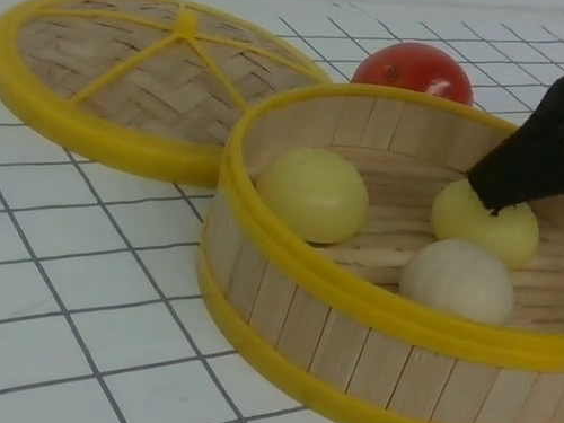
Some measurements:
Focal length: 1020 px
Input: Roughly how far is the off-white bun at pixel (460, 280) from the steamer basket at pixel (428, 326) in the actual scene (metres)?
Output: About 0.040 metres.
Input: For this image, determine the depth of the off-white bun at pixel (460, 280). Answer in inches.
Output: About 16.7 inches.
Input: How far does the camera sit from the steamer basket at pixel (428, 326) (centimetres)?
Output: About 39.2 centimetres.
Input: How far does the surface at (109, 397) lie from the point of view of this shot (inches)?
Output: About 15.9 inches.
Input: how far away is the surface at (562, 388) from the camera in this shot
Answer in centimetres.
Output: About 41.7 centimetres.
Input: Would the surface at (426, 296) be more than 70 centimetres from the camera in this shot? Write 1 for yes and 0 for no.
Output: 0
